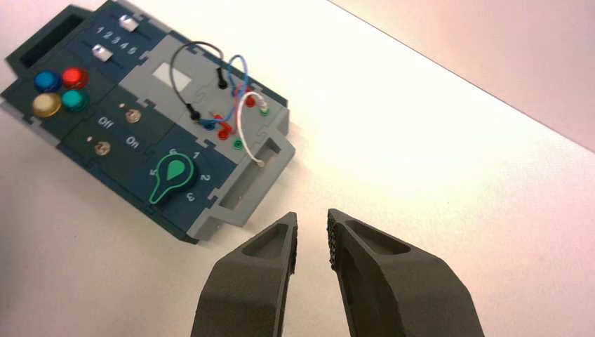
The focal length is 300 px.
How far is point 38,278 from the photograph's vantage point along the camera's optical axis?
1.300 feet

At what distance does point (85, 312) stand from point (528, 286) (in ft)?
1.978

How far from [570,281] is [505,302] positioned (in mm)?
105

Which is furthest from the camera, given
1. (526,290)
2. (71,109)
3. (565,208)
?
(565,208)

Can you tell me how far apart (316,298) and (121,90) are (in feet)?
1.238

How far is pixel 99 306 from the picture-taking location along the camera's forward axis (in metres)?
0.389

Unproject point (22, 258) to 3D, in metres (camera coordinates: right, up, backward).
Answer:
(-0.369, -0.120, -0.403)

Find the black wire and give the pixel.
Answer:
(172,76)

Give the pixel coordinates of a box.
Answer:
[168,183]

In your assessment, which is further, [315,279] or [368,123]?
[368,123]

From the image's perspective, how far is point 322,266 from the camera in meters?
0.413

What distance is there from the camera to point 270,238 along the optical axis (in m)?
0.102

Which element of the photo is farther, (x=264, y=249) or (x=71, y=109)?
(x=71, y=109)

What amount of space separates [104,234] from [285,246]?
41.8 centimetres

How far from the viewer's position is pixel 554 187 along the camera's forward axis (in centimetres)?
46.0

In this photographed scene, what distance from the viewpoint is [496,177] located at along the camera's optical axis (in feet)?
1.514

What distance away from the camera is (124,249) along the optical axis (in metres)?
0.410

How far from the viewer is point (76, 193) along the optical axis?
42.9 centimetres

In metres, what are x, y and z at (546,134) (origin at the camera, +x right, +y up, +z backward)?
(0.417, 0.059, -0.487)
